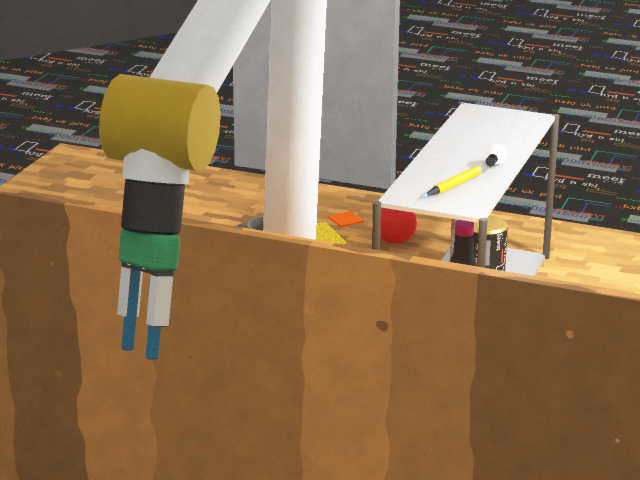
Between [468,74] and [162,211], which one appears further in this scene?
[468,74]

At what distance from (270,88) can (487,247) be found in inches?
24.81

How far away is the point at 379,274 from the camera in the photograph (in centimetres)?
223.0

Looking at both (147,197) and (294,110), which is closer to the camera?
(147,197)

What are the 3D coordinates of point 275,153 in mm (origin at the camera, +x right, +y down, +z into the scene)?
(-66, -128, 2474)

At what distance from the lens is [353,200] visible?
10.854ft

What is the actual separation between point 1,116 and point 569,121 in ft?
6.175

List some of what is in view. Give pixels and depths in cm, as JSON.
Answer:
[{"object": "marker", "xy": [454, 181], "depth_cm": 265.7}]

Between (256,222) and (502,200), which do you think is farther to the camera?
(502,200)

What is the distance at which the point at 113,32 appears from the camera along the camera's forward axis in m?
6.225

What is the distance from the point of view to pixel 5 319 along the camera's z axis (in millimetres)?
2494

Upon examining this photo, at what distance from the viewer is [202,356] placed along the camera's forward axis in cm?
239.0

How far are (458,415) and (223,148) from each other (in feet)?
10.223

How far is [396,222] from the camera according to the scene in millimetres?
3084

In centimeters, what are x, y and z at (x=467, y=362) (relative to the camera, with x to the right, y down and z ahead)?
(19.7, 16.4, 223.6)

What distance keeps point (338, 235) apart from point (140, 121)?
114.6 cm

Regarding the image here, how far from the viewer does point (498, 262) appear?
2.933m

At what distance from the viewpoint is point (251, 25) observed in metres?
2.152
